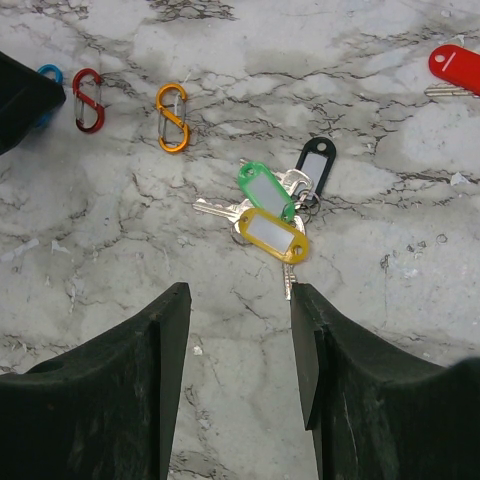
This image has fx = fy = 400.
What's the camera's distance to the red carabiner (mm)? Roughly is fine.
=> 293 millimetres
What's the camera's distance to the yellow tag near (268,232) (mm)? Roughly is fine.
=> 250 millimetres
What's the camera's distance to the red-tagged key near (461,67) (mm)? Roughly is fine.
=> 240 millimetres
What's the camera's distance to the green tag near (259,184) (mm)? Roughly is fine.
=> 257 millimetres
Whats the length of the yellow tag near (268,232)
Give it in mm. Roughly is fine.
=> 49 millimetres
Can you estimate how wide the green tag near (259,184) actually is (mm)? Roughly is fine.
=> 21 millimetres
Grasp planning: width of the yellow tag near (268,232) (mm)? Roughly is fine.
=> 21 millimetres
